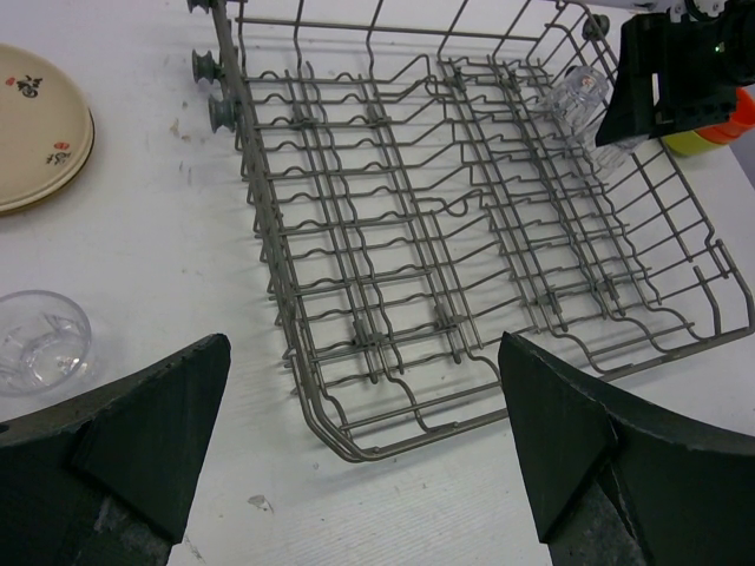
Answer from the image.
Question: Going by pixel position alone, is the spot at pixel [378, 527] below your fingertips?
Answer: yes

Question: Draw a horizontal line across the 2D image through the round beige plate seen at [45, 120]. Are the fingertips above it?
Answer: no

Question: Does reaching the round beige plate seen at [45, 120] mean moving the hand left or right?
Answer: left

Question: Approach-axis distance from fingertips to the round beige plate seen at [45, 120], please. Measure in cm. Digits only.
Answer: 26.6

